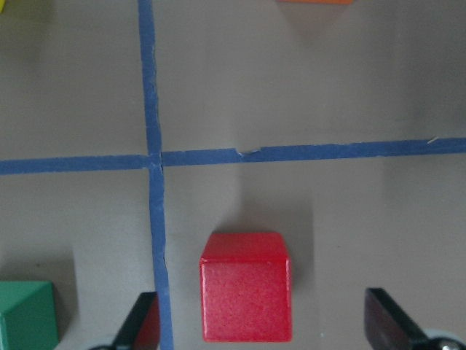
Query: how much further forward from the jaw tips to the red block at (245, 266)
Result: 2.4 cm
